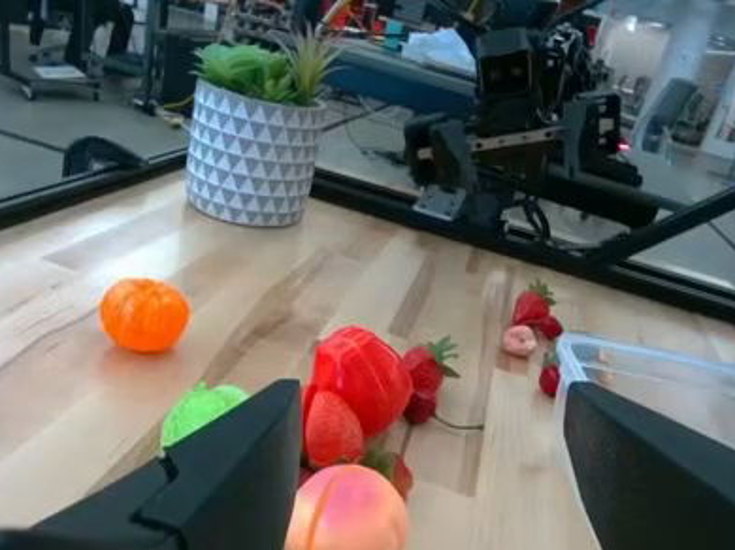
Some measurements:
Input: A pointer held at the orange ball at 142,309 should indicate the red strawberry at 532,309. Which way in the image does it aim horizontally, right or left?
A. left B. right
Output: B.
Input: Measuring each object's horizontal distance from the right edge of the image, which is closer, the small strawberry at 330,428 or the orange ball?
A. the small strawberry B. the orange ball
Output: A.
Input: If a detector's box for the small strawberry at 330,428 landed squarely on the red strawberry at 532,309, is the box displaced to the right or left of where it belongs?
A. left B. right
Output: B.
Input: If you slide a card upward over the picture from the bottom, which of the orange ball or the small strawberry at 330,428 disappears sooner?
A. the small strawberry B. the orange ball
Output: A.
